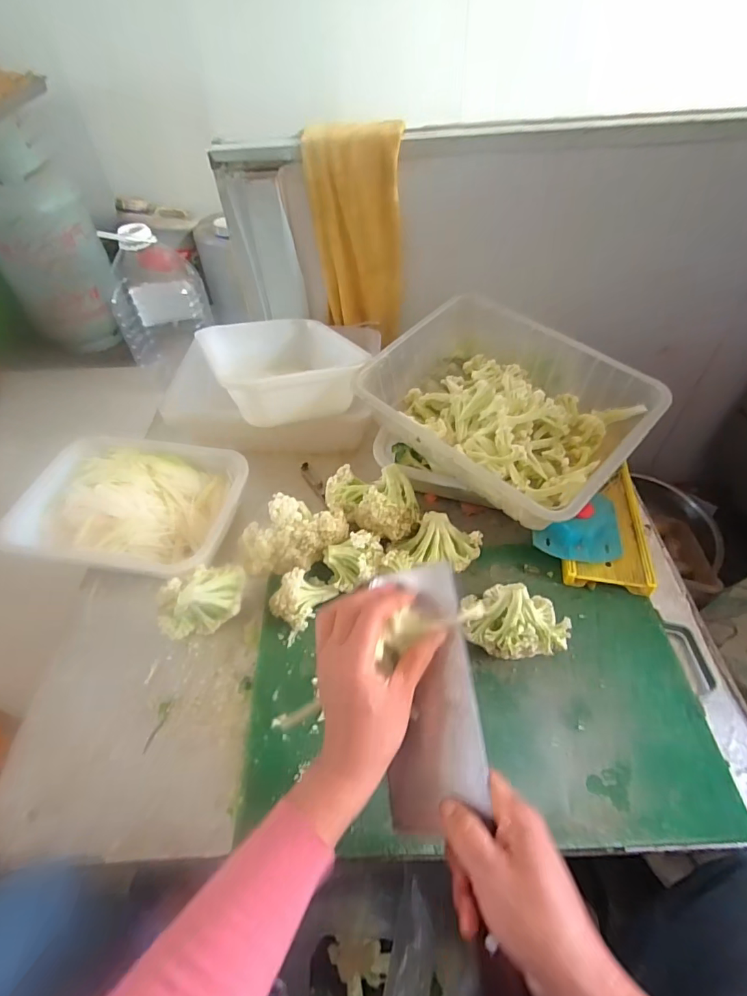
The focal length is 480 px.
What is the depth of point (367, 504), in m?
0.58
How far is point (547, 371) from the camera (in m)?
0.58
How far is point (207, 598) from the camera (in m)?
0.53
